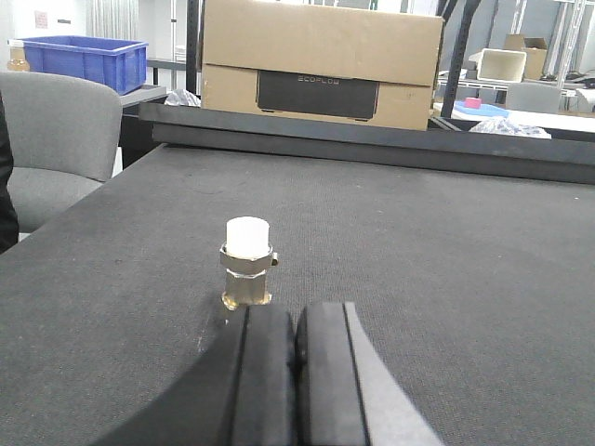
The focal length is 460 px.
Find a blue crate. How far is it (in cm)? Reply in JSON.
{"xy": [85, 60], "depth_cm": 134.7}
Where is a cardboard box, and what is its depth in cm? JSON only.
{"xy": [321, 60], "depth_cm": 85.1}
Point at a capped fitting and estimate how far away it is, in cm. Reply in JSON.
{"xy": [248, 265], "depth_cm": 34.9}
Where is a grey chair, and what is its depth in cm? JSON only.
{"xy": [56, 139], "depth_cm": 113.6}
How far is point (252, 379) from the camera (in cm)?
7.9
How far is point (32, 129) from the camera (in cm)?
114.1
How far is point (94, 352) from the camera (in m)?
0.330
